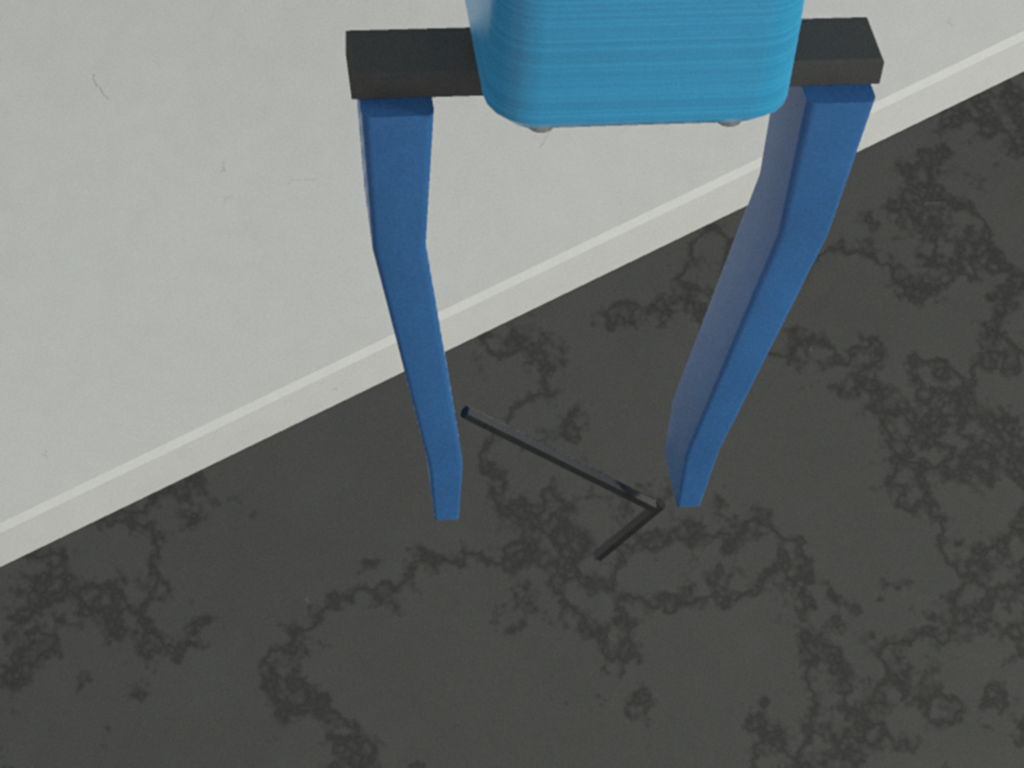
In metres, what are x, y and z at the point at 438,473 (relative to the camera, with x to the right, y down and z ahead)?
(-0.015, 0.019, 0.502)

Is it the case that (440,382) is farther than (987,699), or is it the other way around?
(987,699)

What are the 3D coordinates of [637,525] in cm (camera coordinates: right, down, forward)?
(2.8, 3.2, 53.4)

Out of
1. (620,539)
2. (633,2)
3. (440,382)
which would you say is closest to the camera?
(633,2)

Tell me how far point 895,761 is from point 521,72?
1197 mm

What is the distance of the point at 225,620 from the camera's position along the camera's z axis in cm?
156.9

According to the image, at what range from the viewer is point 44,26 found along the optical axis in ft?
2.426

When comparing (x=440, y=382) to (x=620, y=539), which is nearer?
(x=440, y=382)

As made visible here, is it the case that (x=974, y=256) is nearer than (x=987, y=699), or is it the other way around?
(x=987, y=699)

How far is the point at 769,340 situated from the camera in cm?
48.5

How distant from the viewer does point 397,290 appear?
461mm

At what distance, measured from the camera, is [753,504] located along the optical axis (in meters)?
1.598

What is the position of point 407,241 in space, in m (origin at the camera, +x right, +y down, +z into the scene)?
(-0.020, -0.027, 0.451)

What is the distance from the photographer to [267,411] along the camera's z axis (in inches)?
27.69

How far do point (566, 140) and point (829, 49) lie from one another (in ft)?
0.949

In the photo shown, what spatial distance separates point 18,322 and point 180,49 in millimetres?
101

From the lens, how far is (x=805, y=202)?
0.457m

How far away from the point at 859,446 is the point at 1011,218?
0.205 m

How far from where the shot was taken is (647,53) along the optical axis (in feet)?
1.326

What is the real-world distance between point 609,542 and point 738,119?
14.6cm

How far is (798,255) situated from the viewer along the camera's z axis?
1.535ft

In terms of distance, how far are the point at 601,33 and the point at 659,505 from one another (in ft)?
0.516

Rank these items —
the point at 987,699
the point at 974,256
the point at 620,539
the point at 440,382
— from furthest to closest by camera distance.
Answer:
the point at 974,256, the point at 987,699, the point at 620,539, the point at 440,382
